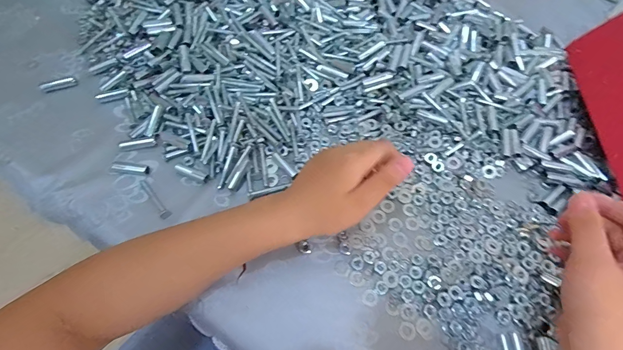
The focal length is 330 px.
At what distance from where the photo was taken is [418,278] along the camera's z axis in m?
0.33

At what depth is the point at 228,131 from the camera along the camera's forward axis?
1.298 ft

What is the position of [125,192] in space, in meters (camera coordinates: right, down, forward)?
(-0.205, 0.019, 0.361)

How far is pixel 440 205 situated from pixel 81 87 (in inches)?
18.92

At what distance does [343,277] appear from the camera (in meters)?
0.34

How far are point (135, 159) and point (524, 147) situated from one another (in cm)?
47.6

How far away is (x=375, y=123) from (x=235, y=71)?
19.9 centimetres

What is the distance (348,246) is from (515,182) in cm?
23.6

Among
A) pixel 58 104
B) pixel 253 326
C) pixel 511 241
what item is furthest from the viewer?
pixel 58 104

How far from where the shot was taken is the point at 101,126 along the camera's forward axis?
405 millimetres

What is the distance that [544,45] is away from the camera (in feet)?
1.72

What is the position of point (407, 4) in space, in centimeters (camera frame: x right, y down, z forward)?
(15.7, -27.8, 53.1)

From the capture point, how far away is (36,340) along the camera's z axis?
0.27m

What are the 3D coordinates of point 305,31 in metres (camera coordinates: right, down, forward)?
(-0.008, -0.201, 0.459)

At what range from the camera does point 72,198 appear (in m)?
0.36

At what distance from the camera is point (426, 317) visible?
319mm

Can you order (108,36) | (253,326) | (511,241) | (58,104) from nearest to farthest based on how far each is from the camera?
(253,326) → (511,241) → (58,104) → (108,36)

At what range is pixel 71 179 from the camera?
36.5 centimetres

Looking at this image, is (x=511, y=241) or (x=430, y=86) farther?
(x=430, y=86)

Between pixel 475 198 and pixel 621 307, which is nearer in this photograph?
pixel 621 307

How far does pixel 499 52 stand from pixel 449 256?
0.35 m

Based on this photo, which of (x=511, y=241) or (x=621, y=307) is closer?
(x=621, y=307)

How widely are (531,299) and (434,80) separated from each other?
27.9 cm
